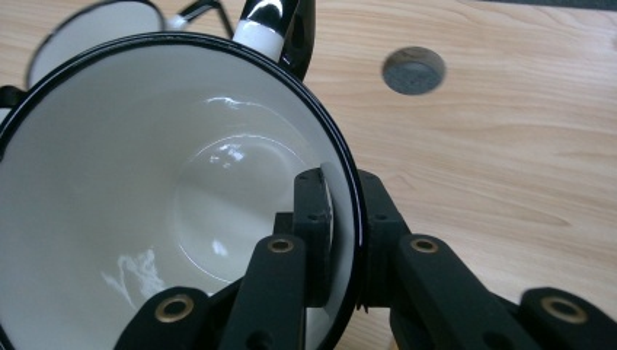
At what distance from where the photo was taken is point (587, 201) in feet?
0.633

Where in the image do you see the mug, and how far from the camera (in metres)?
[181,190], 0.137 metres

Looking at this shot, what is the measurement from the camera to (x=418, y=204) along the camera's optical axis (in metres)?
0.210

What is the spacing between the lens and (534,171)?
20.5 cm

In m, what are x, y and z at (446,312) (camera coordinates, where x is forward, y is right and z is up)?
(0.052, 0.023, -0.023)

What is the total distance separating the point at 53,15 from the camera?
366 millimetres

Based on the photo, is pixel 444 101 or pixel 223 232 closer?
pixel 223 232

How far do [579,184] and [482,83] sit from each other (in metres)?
0.093

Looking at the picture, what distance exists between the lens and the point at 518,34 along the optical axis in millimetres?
249

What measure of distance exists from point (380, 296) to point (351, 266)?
10 millimetres

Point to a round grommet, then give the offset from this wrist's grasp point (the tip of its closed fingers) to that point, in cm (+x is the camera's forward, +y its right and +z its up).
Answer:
[414,70], offset (14.3, 7.8, 9.1)

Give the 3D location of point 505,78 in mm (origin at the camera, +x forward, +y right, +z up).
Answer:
(236, 149, 73)

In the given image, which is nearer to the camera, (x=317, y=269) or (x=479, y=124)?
(x=317, y=269)

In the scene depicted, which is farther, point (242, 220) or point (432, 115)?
point (432, 115)

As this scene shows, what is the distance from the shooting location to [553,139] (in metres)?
0.212

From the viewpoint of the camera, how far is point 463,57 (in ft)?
0.818

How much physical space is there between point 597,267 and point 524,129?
0.309ft

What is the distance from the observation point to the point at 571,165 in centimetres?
20.3

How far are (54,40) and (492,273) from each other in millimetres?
303
